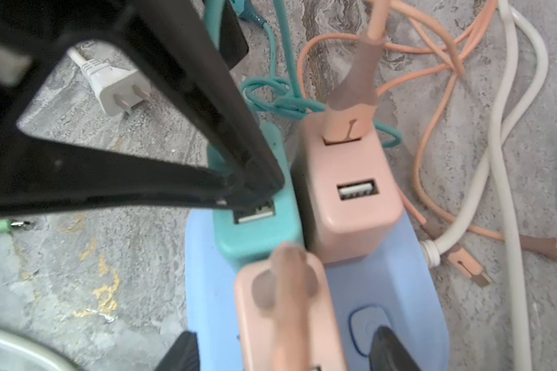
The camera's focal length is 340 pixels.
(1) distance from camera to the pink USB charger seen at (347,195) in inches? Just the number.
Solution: 4.1
